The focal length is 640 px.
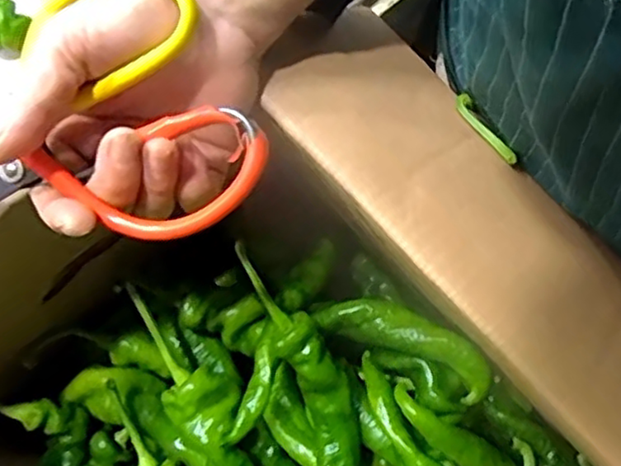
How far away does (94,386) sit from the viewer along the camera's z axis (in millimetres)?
490

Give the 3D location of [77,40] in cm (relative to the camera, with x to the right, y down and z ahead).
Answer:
(-9.2, -7.8, 27.4)

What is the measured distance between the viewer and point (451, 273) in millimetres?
303

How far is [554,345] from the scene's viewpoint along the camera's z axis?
0.301 meters

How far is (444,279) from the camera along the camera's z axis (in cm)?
30.1

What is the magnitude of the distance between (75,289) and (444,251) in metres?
0.285

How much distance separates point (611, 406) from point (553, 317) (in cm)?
4.9

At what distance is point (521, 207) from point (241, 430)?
21.0 centimetres

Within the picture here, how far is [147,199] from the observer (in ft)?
0.984

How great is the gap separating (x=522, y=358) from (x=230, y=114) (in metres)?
0.172

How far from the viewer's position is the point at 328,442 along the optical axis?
0.408 metres

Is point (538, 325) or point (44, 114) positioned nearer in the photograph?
point (44, 114)

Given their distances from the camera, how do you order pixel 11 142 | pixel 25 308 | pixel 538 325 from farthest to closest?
pixel 25 308 > pixel 538 325 > pixel 11 142

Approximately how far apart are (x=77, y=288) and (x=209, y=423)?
0.440ft

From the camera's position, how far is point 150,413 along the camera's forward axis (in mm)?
488

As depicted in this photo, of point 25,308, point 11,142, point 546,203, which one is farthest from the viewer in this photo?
point 25,308

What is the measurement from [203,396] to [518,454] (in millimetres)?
204

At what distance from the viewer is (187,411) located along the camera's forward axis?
0.438 metres

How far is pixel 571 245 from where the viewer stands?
1.185 ft

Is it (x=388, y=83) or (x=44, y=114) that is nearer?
(x=44, y=114)

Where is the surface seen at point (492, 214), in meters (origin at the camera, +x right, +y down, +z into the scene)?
(0.101, -0.010, 0.342)

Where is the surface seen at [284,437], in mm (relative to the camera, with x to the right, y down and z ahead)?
(-14, 133, 436)

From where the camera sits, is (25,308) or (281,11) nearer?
(281,11)
